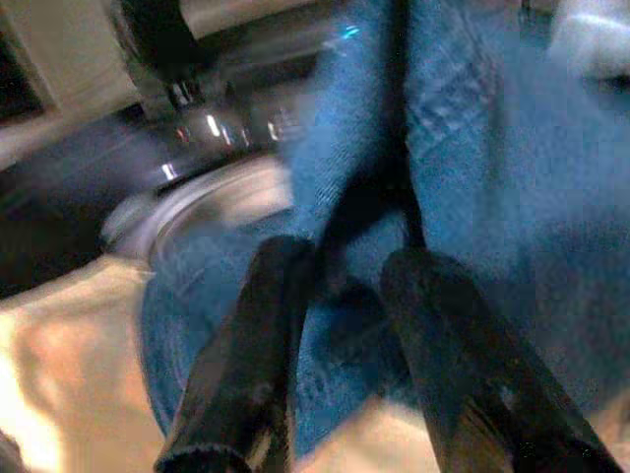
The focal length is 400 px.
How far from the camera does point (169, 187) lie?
1.923 ft

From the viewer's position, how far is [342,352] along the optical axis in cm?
11.0

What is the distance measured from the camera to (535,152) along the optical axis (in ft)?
0.337

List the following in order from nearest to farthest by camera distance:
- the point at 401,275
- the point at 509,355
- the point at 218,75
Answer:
the point at 509,355 → the point at 401,275 → the point at 218,75

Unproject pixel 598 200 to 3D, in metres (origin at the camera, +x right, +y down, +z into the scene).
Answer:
(0.070, -0.008, 0.098)

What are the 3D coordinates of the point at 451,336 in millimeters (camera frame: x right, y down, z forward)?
(23, 17, 66)

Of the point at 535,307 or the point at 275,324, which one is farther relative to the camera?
the point at 535,307

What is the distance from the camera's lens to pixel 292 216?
0.106 meters

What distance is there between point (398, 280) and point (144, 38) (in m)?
0.522

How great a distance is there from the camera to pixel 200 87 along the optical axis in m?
0.543

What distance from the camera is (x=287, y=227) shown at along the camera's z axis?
107mm

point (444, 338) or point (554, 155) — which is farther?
point (554, 155)

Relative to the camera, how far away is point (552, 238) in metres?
0.098

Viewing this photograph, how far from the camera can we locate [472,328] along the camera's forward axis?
0.066 metres

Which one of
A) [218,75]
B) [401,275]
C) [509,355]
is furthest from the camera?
[218,75]

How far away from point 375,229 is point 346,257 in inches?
0.43

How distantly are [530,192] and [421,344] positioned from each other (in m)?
0.053

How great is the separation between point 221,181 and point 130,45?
0.210 m

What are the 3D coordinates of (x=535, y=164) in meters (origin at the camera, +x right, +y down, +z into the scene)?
(0.057, -0.017, 0.102)

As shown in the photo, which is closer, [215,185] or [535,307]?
[535,307]

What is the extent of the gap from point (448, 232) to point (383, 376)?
0.141ft

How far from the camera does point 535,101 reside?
10.2 centimetres
